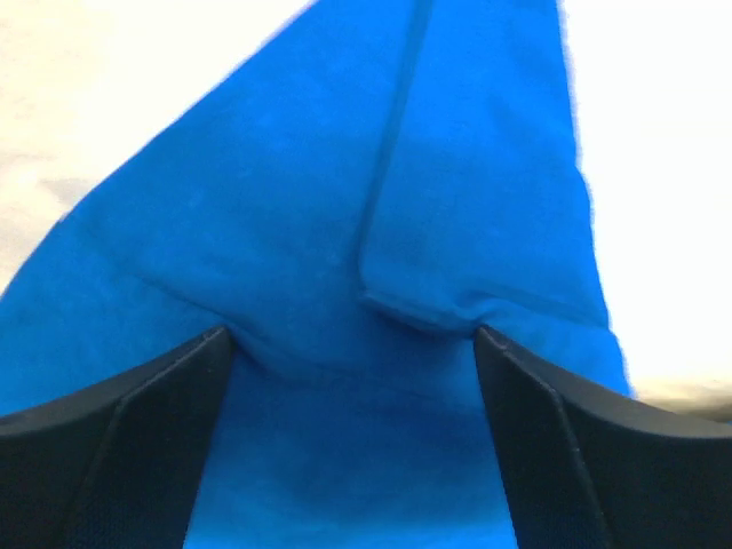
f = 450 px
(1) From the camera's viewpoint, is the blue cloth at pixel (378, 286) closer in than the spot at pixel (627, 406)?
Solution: No
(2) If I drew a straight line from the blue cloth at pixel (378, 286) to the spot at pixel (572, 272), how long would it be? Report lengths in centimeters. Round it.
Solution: 7
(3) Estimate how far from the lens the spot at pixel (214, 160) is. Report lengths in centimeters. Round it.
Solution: 14
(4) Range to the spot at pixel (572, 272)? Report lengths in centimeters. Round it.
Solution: 15
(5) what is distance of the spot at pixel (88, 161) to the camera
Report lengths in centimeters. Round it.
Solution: 14
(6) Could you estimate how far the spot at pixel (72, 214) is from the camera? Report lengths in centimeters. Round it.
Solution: 14
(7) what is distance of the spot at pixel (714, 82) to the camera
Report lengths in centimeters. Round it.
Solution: 15
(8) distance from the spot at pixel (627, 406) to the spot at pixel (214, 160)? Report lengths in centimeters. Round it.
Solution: 13
